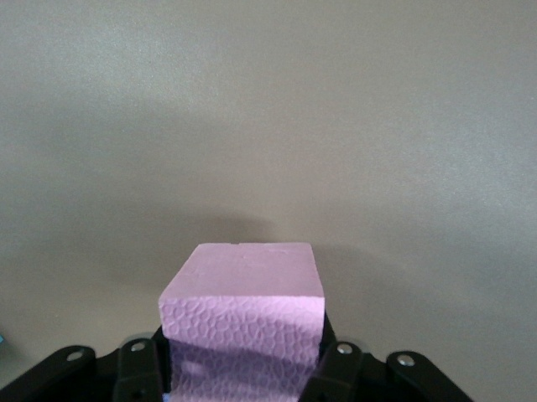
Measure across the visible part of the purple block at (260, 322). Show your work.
Actual size ~ 5.8 cm
Edges: (162, 322), (322, 322)
Apparent size = 322 - 162 = 160 px
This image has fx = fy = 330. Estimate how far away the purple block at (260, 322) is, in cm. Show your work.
Distance from the camera = focal length * actual size / apparent size = 330 * 5.8 / 160 = 12.0 cm
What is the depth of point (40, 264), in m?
0.248
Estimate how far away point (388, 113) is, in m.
0.208
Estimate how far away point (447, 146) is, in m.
0.209
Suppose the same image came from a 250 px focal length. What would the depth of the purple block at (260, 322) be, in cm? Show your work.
Distance from the camera = focal length * actual size / apparent size = 250 * 5.8 / 160 = 9.1 cm
